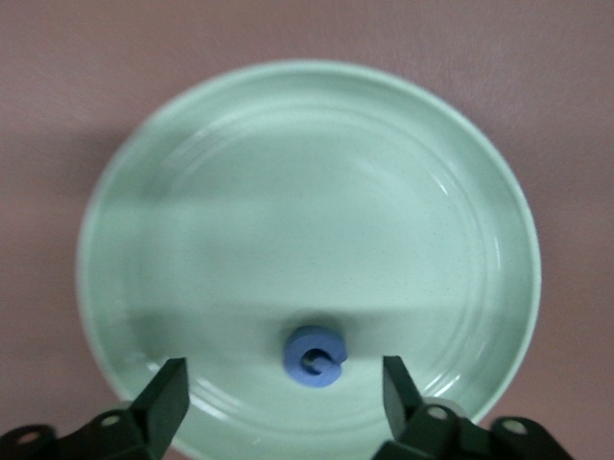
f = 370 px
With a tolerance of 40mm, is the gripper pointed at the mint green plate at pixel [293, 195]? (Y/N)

N.

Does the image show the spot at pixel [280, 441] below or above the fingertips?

Below.

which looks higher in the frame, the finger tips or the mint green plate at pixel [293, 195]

The mint green plate at pixel [293, 195].

